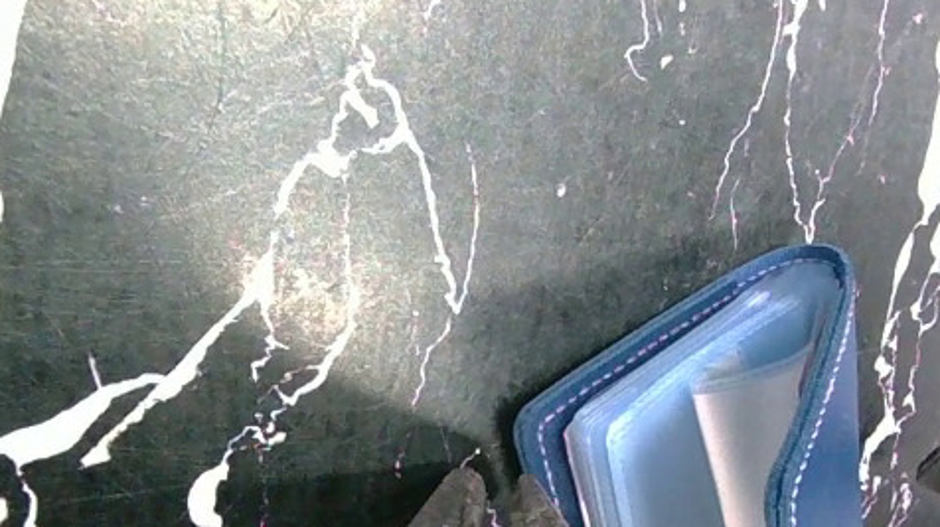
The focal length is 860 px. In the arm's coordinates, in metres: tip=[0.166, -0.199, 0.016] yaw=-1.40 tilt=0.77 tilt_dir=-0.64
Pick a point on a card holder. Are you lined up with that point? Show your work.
Card holder: at (684, 443)
Spot straight below the gripper: (479, 480)
Gap right in the image: about 0.038 m
Gap up in the image: about 0.003 m
Image right, in the arm's axes = (cos(yaw), sin(yaw)) = (cos(-1.40), sin(-1.40)) = (0.170, -0.985)
Image up, in the arm's axes = (-sin(yaw), cos(yaw)) = (0.985, 0.170)
Move = gap right * image right + gap up * image up = 0.038 * (0.170, -0.985) + 0.003 * (0.985, 0.170) = (0.009, -0.037) m
Goal = tip + move = (0.166, -0.199) + (0.009, -0.037) = (0.175, -0.236) m
Length of the move = sqrt(0.009^2 + (-0.037)^2) = 0.038 m
Lined up (within 0.02 m)? 0.038 >= 0.02, so no
